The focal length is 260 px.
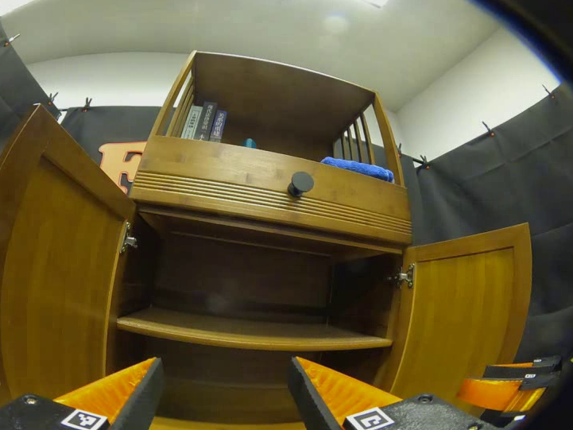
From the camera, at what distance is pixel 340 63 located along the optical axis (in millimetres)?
1759

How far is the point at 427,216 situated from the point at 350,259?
0.75 metres

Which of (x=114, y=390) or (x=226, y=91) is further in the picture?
(x=226, y=91)

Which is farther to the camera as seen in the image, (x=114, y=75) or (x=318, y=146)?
(x=114, y=75)

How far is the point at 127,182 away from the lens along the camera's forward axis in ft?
2.77

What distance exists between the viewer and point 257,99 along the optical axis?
2.641ft

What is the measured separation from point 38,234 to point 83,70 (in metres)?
2.32

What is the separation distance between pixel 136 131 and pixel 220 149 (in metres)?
0.79

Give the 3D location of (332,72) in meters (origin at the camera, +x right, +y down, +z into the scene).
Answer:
(0.475, -1.390, 1.879)

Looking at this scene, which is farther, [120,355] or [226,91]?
[226,91]

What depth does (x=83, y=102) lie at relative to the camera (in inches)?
36.13

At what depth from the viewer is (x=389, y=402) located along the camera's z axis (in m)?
0.07

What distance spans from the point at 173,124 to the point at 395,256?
2.072 feet

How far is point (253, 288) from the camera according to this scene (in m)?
0.74

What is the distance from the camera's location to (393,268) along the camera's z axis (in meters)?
0.52

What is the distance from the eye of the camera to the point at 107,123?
91.6 centimetres

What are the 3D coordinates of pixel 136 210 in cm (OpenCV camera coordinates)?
(-25.0, -1.4, 37.4)
